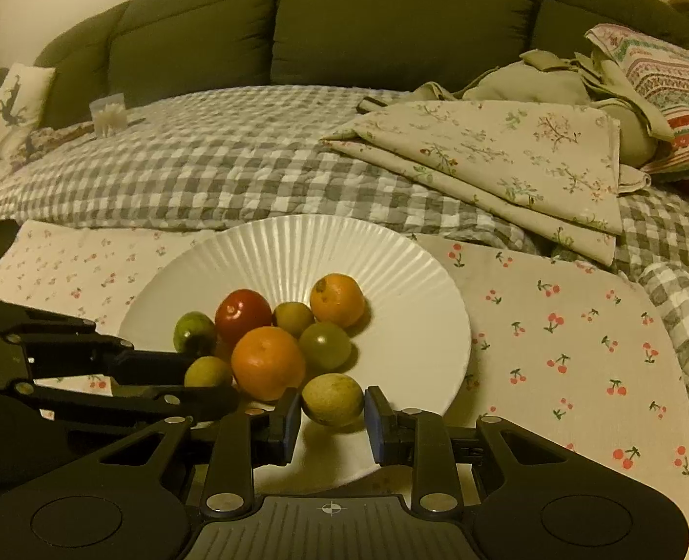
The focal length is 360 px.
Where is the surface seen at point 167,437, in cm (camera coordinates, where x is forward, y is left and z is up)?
(7.4, 4.2, -3.7)

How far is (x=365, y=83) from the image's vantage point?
2.262ft

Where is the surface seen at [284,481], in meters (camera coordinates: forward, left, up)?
(0.134, 0.025, -0.084)

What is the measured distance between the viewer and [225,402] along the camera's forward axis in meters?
0.164

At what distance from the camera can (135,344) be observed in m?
0.199

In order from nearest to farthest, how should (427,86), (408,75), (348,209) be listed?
(348,209)
(427,86)
(408,75)

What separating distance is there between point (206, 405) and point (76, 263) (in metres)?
0.319

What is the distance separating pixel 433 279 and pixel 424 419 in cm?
14.4

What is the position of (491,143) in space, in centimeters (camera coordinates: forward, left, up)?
(37.6, -16.9, 15.9)

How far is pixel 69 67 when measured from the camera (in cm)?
81.3

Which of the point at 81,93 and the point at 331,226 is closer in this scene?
the point at 331,226

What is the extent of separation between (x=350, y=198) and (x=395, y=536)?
0.295 metres

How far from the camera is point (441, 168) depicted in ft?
1.037

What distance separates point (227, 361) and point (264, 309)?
0.039 metres

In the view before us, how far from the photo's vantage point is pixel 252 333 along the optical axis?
195 millimetres

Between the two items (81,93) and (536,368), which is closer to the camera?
(536,368)

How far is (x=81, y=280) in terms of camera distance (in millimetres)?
313

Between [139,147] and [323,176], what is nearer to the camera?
[323,176]

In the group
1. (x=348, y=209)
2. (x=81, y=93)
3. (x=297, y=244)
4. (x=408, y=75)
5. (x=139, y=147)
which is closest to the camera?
(x=297, y=244)

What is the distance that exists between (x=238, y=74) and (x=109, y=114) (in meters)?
0.352

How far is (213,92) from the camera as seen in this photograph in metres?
0.719

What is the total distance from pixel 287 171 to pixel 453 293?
0.215m

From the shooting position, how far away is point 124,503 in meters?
0.047
